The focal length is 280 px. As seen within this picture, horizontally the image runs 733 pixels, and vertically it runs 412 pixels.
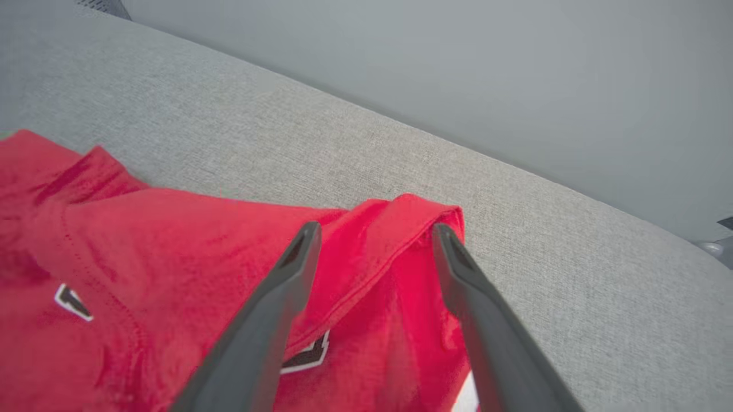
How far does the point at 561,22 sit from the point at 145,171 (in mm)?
372

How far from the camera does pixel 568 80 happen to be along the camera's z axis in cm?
29.6

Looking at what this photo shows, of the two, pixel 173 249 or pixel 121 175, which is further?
pixel 121 175

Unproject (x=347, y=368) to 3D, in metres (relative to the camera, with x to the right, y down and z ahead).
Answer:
(-0.010, 0.087, 0.148)

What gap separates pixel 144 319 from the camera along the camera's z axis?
0.408 ft

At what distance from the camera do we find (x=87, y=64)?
0.220 meters

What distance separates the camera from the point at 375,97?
0.431m

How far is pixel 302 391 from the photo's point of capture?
5.51 inches

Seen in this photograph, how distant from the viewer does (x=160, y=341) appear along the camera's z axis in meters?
0.124

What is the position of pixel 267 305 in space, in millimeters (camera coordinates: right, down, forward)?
(-24, 25, 69)

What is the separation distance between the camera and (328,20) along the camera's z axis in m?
0.365

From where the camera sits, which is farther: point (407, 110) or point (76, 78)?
point (407, 110)

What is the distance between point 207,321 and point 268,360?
8.2cm

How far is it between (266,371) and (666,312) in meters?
0.290

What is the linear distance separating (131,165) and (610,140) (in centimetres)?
47.6

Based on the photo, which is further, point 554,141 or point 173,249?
point 554,141

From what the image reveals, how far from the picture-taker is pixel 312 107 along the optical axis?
24.4cm

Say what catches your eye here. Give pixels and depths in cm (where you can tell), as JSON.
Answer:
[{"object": "folded red hem", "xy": [412, 220]}, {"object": "grey wall", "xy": [458, 69], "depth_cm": 34.2}, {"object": "garment", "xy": [171, 257], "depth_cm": 12.5}]
